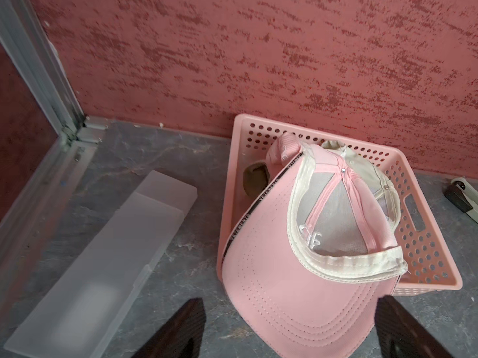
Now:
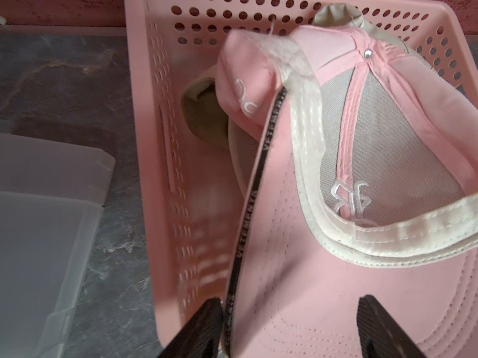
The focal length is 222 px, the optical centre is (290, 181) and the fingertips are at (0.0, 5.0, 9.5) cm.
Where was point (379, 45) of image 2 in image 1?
[349, 169]
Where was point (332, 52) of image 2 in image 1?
[325, 160]
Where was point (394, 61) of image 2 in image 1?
[354, 180]
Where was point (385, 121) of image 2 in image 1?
[341, 208]
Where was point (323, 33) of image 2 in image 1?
[323, 149]
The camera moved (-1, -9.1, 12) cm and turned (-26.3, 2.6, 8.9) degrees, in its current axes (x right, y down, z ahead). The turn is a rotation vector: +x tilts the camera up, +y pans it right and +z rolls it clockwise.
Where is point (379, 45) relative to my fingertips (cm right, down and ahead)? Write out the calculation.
Same point in image 1: (349, 169)
Lens distortion: small
Corrected for the turn = (349, 169) rotated by (26.3, -2.6, -8.9) degrees = (335, 47)
Shift in x = 335 - 379 = -44 px
Pixels from centre = 335 - 290 = 45 px
Depth = (focal length * move right - pixels from centre * move ahead) / shift = (222 * (-1) - 45 * 12) / (-44) = (-222 - 540) / (-44) = -762 / (-44) = 17.3 cm
Right of the camera ~ 7.0 cm
Down from the camera ~ -10.0 cm
Offset = (right, down, depth) - fingertips = (7.0, -10.0, 17.3) - (0.0, 5.0, 9.5) = (7.0, -15.0, 7.8) cm
If I closed now, would that point be between the fingertips? no
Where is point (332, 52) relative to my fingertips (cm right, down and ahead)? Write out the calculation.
Same point in image 1: (325, 160)
Lens distortion: small
Corrected for the turn = (325, 160) rotated by (26.3, -2.6, -8.9) degrees = (307, 39)
Shift in x = 307 - 332 = -25 px
Pixels from centre = 307 - 290 = 17 px
Depth = (focal length * move right - pixels from centre * move ahead) / shift = (222 * (-1) - 17 * 12) / (-25) = (-222 - 204) / (-25) = -426 / (-25) = 17.0 cm
Right of the camera ~ 3.3 cm
Down from the camera ~ -9.3 cm
Offset = (right, down, depth) - fingertips = (3.3, -9.3, 17.0) - (0.0, 5.0, 9.5) = (3.3, -14.3, 7.5) cm
If I closed now, would that point be between the fingertips? no
